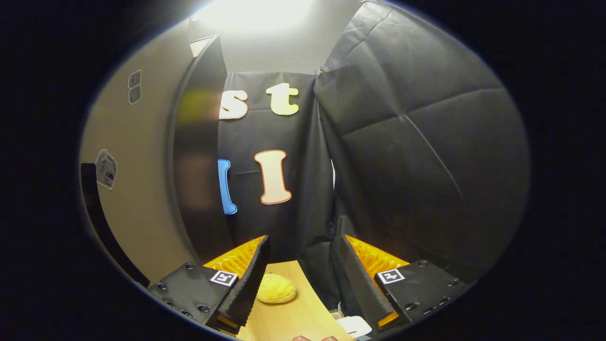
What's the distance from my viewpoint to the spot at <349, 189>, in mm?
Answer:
Estimated at 629 millimeters.
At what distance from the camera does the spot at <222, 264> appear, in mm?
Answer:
I'd estimate 80 millimeters.
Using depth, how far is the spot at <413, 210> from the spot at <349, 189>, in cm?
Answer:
Best guess: 34.6 centimeters.
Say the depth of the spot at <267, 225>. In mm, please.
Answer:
Looks like 744 millimeters.
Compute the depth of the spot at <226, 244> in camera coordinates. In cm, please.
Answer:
Maybe 42.7 centimeters.
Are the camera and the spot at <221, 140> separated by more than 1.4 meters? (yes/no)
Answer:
No
